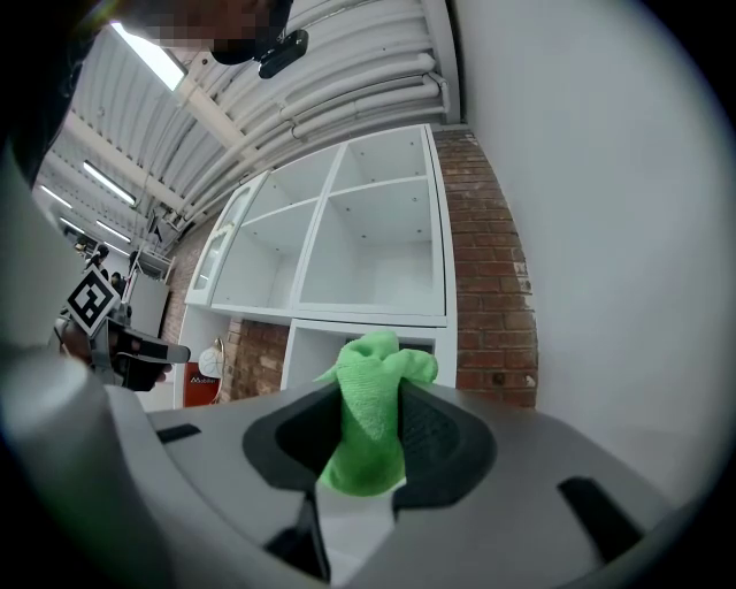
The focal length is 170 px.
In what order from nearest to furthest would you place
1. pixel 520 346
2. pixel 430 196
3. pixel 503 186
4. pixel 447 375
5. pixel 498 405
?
pixel 498 405
pixel 447 375
pixel 430 196
pixel 520 346
pixel 503 186

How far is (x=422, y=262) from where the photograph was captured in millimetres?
540

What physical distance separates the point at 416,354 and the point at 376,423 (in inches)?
2.05

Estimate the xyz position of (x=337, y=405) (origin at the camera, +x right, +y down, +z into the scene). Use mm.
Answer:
(-20, 67, 94)

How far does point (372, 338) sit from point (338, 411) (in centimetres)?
5.3

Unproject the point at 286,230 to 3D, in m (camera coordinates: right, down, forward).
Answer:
(-0.304, -0.232, 0.579)

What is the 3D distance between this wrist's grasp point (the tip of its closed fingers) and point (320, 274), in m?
0.327

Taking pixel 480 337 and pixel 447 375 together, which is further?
pixel 480 337

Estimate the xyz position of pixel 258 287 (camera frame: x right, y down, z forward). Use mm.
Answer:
(-472, -31, 660)

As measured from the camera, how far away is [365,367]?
0.101 m

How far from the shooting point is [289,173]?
25.94 inches

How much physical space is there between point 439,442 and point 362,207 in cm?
49.7

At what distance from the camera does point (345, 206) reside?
0.449 m

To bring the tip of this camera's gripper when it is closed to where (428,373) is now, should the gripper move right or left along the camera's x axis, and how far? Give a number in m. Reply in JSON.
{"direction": "right", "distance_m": 0.048}

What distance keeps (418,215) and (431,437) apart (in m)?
0.493

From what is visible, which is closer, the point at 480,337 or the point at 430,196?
the point at 430,196

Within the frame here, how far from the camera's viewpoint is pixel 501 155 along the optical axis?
51.7cm

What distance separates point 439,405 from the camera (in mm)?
69

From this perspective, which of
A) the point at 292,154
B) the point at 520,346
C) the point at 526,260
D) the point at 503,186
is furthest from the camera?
the point at 292,154

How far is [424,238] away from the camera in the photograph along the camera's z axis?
545 millimetres

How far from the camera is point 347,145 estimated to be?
51.3 cm

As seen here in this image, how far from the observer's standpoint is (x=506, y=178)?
20.94 inches

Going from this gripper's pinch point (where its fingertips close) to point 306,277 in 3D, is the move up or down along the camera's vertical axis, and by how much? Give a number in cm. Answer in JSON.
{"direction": "up", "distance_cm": 8.8}

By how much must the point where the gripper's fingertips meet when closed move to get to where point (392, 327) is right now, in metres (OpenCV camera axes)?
(0.042, -0.002, 0.157)

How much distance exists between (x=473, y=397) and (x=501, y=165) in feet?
3.037

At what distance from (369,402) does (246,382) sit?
944 millimetres
